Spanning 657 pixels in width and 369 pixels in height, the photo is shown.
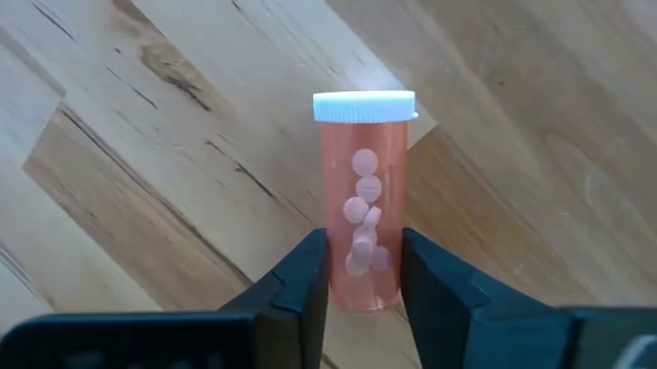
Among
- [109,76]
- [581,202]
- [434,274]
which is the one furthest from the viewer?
[109,76]

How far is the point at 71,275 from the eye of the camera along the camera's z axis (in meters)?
0.145

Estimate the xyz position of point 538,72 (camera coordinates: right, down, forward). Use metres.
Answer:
(0.054, -0.030, 0.088)

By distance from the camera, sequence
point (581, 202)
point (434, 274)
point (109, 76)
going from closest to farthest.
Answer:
1. point (434, 274)
2. point (581, 202)
3. point (109, 76)

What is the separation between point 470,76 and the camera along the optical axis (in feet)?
0.301

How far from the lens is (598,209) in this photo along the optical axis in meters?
0.094

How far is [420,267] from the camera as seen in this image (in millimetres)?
82

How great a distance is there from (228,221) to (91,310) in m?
0.087

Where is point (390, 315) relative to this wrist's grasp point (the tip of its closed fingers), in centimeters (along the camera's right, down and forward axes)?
(0.9, 2.7, 0.8)

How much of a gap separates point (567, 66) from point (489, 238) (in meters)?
0.052

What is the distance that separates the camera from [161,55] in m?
0.109

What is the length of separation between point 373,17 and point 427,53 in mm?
18

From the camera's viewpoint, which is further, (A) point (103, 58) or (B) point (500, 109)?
(A) point (103, 58)

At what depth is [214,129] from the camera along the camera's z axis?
0.112m

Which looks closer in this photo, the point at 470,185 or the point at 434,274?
the point at 434,274

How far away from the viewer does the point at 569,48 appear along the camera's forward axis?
0.279 feet

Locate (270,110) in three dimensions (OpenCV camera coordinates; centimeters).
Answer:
(-2.0, -2.4, 10.6)

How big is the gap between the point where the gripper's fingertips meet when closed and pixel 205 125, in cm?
6.6

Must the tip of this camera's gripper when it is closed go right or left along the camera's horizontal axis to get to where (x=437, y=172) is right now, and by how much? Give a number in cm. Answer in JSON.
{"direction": "right", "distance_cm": 2.1}

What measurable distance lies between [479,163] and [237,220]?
0.083m

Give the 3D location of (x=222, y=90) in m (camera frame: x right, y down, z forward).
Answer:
(-0.036, -0.031, 0.108)

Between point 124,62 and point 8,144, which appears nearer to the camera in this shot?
point 124,62

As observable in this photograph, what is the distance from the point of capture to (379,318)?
118 mm

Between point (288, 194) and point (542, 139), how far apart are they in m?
0.078

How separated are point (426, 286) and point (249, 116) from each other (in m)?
0.074

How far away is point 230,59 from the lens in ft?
0.342

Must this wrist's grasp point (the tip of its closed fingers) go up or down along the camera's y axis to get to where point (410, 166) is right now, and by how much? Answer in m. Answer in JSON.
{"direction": "up", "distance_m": 0.024}
